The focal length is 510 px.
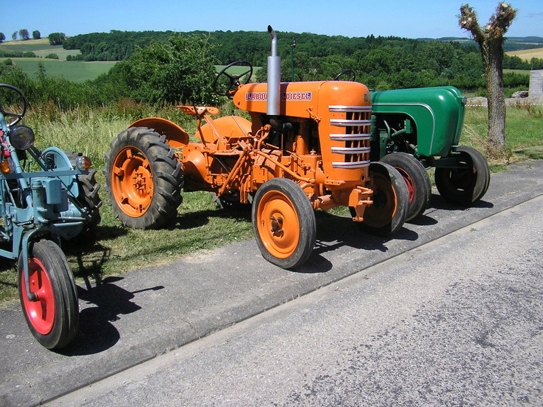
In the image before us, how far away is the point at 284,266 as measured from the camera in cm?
481

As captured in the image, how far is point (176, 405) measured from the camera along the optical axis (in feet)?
9.52

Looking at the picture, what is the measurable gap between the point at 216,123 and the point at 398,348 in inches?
157

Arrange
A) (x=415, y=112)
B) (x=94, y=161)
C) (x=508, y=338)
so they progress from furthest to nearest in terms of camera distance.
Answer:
(x=94, y=161) > (x=415, y=112) > (x=508, y=338)

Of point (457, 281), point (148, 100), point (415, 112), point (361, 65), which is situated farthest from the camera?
point (148, 100)

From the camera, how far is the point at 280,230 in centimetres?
494

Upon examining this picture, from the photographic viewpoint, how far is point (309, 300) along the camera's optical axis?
435 centimetres

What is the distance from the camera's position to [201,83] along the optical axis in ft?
62.3

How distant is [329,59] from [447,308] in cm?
1129

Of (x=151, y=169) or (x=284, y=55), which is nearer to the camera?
(x=151, y=169)

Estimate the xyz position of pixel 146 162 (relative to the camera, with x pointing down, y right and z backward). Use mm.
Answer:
(-495, -1503, -6102)

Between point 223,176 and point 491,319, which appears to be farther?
point 223,176

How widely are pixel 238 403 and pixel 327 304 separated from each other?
1.53 meters

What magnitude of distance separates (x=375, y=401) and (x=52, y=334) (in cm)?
204

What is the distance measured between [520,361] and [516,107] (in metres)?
24.0

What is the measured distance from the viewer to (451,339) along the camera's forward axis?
3.69 metres

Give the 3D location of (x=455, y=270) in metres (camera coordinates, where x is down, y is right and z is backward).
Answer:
(0.67, 1.86, -5.10)

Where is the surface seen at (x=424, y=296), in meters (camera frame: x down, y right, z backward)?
(0.82, 1.34, -4.44)

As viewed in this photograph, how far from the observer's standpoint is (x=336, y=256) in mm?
5250

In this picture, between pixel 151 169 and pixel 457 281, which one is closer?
pixel 457 281

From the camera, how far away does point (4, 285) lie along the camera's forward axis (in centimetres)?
430

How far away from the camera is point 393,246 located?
5672 millimetres

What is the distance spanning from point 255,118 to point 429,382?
3.72 meters
